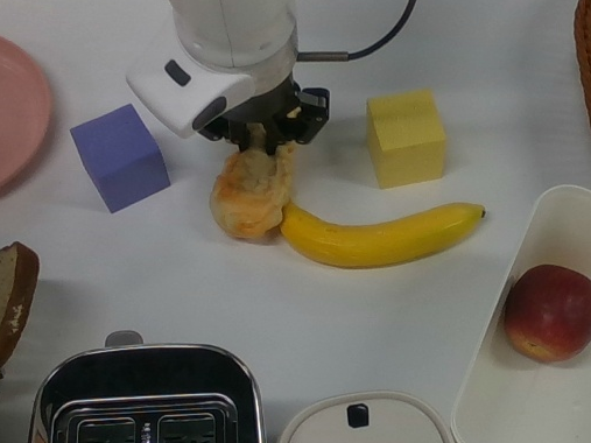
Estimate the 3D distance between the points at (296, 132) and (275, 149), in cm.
4.3
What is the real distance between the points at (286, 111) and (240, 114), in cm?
5.9
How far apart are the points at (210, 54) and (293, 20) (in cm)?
6.4
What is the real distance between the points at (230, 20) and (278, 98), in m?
0.142
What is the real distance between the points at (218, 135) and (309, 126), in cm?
8.4
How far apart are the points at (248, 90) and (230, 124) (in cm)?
12.2
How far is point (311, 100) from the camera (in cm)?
86.8
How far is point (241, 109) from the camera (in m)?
0.809
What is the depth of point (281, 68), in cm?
76.2
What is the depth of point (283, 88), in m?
0.808
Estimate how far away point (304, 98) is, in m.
0.865
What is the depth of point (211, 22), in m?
0.677
